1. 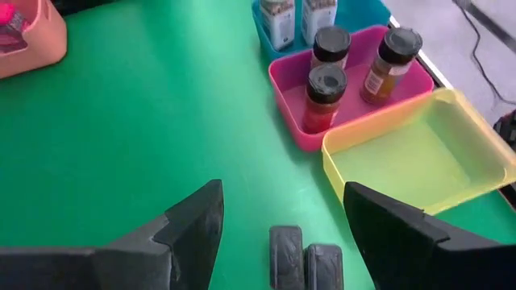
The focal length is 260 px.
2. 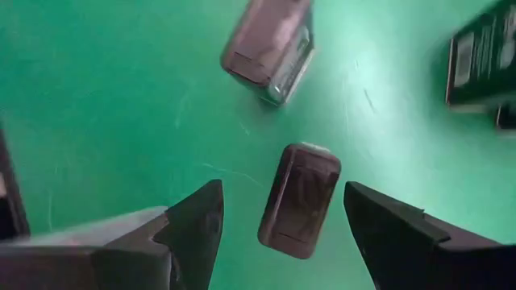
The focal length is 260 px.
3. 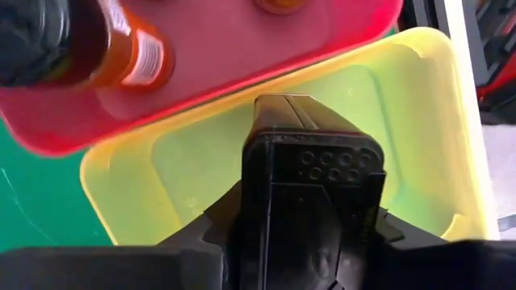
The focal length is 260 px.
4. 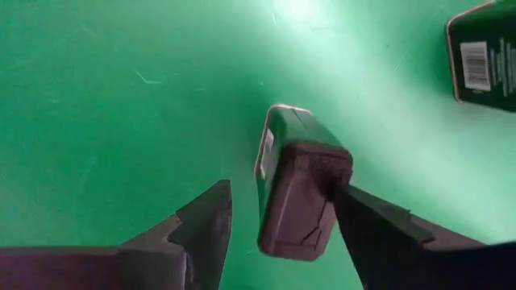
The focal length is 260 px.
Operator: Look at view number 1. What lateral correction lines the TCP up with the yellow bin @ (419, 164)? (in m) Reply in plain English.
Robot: Roughly 0.202 meters right.
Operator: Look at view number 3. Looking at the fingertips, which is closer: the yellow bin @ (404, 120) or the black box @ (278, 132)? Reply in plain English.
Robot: Looks like the black box.
